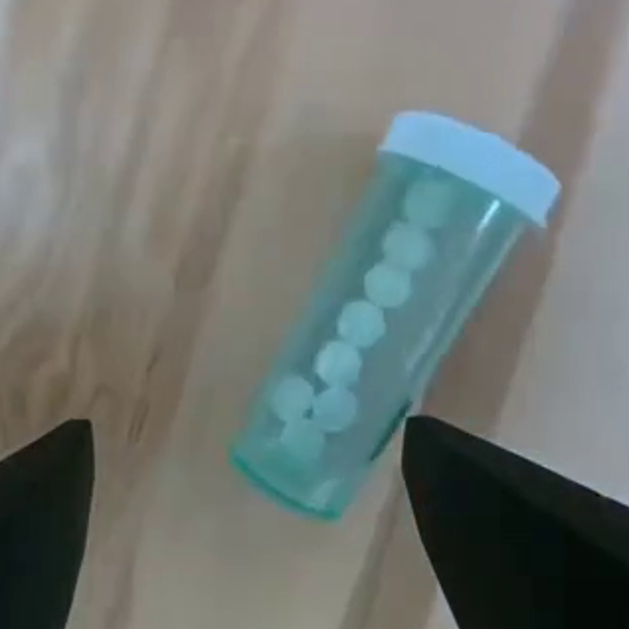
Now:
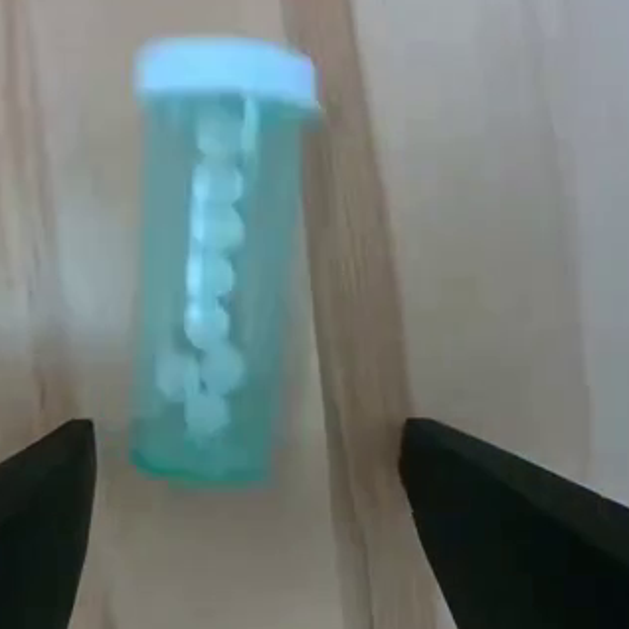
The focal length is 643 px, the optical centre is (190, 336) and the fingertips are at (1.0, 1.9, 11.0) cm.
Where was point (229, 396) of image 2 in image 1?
[328, 434]
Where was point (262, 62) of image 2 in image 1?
[507, 161]
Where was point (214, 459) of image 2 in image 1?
[298, 482]
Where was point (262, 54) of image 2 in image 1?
[510, 153]
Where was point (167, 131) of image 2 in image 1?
[382, 181]
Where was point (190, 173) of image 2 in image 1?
[386, 225]
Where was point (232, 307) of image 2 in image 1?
[367, 358]
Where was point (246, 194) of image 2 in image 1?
[428, 266]
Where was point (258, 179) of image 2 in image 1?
[451, 254]
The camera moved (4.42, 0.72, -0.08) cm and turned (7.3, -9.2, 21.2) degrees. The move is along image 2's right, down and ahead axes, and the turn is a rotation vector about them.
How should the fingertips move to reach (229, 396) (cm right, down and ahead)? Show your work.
Same point in image 1: (328, 434)
Lens distortion: small
With the camera's turn undone = (328, 434) rotated by (-7.3, 9.2, -21.2) degrees = (488, 444)
Disparity in x = 488 - 229 = 259 px
Pixels from centre = 488 - 190 = 298 px
Depth = (focal length × move right - pixels from centre × move ahead) / disparity = (643 × 4.42 - 298 × (-0.08)) / 259 = (2842.06 - (-23.84)) / 259 = 2865.9 / 259 = 11.1 cm
Right of the camera = (x - centre x) × depth / focal length = (229 - 190) × 11.1 / 643 = 0.7 cm
Down from the camera = (y - centre y) × depth / focal length = (396 - 336) × 11.1 / 643 = 1.0 cm
Offset = (right, down, depth) - fingertips = (0.7, 1.0, 11.1) - (1.0, 1.9, 11.0) = (-0.3, -0.9, 0.1) cm
If I closed now, would that point be between the fingertips? yes
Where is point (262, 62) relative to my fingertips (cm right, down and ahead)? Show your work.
Same point in image 1: (507, 161)
Lens distortion: small
With the camera's turn undone = (507, 161) rotated by (-7.3, 9.2, -21.2) degrees = (552, 108)
Disparity in x = 552 - 262 = 290 px
Pixels from centre = 552 - 190 = 362 px
Depth = (focal length × move right - pixels from centre × move ahead) / disparity = (643 × 4.42 - 362 × (-0.08)) / 290 = (2842.06 - (-28.96)) / 290 = 2871.02 / 290 = 9.9 cm
Right of the camera = (x - centre x) × depth / focal length = (262 - 190) × 9.9 / 643 = 1.1 cm
Down from the camera = (y - centre y) × depth / focal length = (62 - 336) × 9.9 / 643 = -4.2 cm
Offset = (right, down, depth) - fingertips = (1.1, -4.2, 9.9) - (1.0, 1.9, 11.0) = (0.1, -6.1, -1.1) cm
If I closed now, would that point be between the fingertips? no
